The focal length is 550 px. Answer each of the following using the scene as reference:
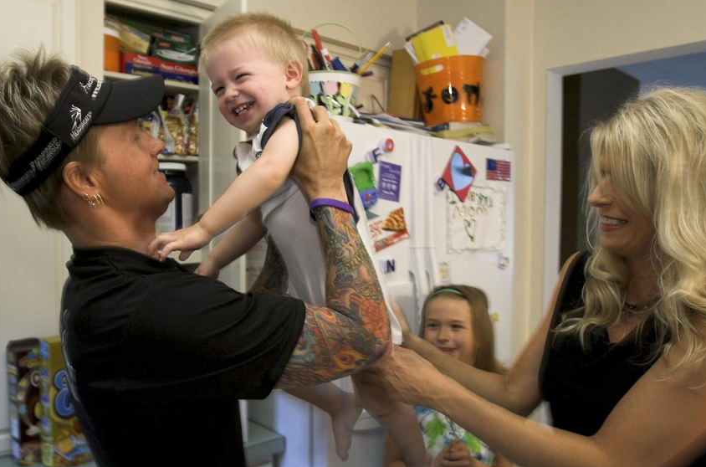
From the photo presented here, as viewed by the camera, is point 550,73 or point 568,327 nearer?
point 568,327

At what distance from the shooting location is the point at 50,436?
1.53 meters

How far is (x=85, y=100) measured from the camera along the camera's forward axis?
0.77m

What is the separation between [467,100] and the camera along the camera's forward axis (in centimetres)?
235

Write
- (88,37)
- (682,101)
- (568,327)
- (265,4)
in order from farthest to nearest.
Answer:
(265,4), (88,37), (568,327), (682,101)

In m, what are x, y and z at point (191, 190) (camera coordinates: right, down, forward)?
(-0.56, -0.15, 1.97)

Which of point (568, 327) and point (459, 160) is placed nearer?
point (568, 327)

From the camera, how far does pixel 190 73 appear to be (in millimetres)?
1936

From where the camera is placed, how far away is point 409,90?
250 cm

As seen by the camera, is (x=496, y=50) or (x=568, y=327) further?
(x=496, y=50)

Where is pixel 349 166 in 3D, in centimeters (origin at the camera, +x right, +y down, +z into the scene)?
(-1, -20, 166)

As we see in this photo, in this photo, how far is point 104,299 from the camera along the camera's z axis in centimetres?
73

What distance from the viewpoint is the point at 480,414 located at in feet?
2.61

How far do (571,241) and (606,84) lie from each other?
0.76 meters

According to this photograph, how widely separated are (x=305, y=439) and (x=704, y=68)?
2.10 meters

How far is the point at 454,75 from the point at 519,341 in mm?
1220

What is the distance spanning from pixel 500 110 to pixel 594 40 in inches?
18.8

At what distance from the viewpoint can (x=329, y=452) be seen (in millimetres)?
1352

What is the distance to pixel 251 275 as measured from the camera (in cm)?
185

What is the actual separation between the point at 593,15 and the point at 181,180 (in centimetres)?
182

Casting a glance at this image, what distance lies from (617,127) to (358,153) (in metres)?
0.97

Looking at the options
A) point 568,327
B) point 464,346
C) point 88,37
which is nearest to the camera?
point 568,327

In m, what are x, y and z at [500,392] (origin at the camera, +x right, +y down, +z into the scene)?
(0.28, 0.31, 1.05)
